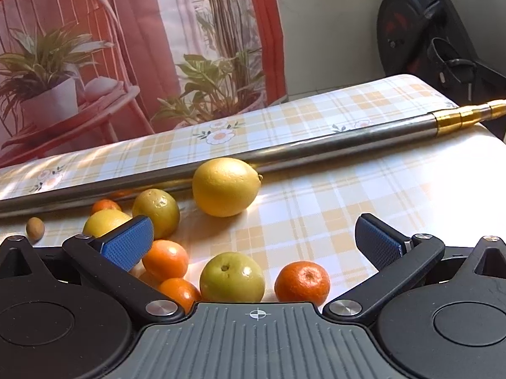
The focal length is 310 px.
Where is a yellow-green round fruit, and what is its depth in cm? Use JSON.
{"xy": [225, 186], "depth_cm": 27.2}
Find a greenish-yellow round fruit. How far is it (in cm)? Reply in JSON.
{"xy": [232, 278], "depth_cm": 19.8}
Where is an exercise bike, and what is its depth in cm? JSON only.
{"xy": [422, 36], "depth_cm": 90.9}
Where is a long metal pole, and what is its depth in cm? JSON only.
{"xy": [269, 159], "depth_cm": 32.4}
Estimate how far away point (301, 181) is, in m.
0.319
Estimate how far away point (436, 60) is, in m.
0.635
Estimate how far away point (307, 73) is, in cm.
141.6
